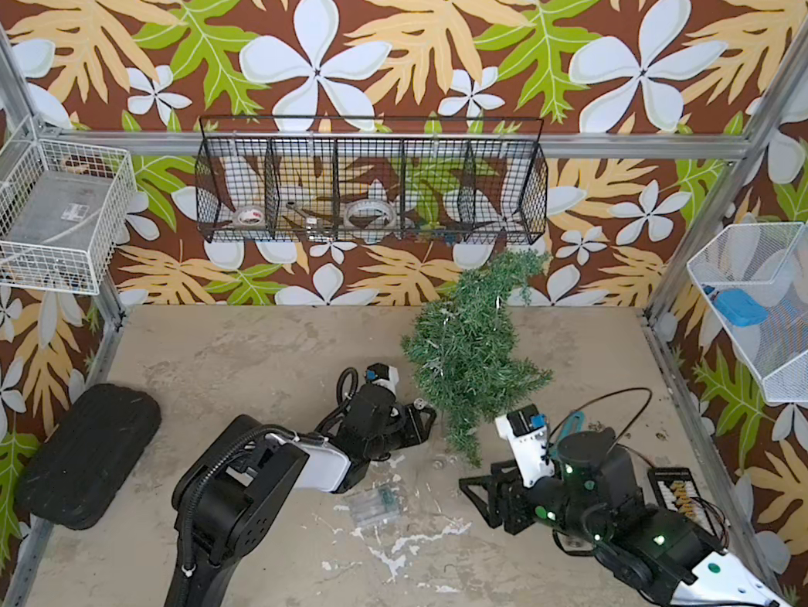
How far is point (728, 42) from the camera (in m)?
0.850
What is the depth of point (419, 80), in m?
0.885
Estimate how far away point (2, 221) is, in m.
0.827
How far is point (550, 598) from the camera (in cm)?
86.1
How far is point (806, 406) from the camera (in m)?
0.847
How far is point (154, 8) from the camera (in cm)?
80.4
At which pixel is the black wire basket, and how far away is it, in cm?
(272, 176), 98.1 cm
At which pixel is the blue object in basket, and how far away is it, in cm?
(741, 310), 86.7 cm
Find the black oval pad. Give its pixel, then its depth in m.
(78, 469), 0.918 m
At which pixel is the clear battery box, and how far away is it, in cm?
(384, 505), 94.3 cm
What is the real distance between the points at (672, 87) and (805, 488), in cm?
65.0
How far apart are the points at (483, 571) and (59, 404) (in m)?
0.817
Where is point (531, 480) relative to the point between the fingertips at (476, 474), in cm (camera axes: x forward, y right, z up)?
-9.2, 4.7, 1.0
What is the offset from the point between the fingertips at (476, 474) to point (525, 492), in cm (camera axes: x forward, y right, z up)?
-9.7, 3.9, -0.4
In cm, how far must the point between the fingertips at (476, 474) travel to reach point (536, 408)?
14.2
